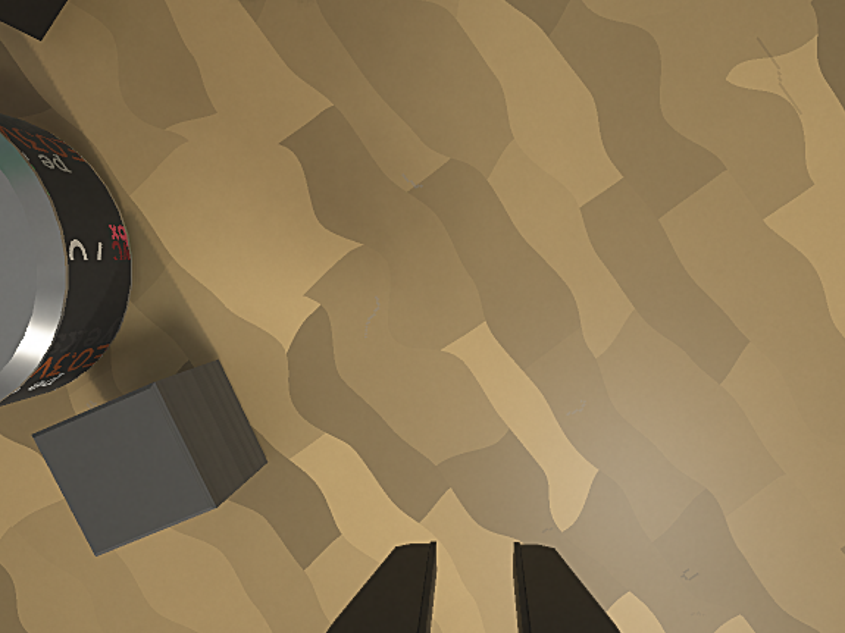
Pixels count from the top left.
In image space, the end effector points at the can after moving up.
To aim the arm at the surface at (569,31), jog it 0.026m to the right and 0.097m up.
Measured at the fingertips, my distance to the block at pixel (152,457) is 0.100m.
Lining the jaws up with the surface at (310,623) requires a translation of 0.055m to the left and 0.086m down.
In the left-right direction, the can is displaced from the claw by 0.110m to the left.
